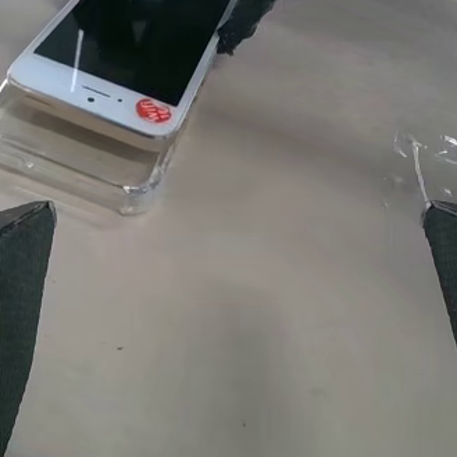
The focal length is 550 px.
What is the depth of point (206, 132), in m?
0.187
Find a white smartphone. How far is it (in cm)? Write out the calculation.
Location: (124, 57)
Opposite edges: (65, 5), (209, 65)
Span in the image = √((209 − 65)² + (65 − 5)²) = 156 px
Real span ≈ 5.6 cm
Depth = focal length × real span / span in the image = 550 × 5.6 / 156 = 19.7 cm
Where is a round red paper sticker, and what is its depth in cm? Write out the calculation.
Location: (154, 113)
Opposite edges: (136, 103), (168, 119)
Span in the image = √((168 − 136)² + (119 − 103)²) = 36 px
Real span ≈ 1.1 cm
Depth = focal length × real span / span in the image = 550 × 1.1 / 36 = 16.8 cm
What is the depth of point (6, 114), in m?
0.164
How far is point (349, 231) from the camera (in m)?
0.173
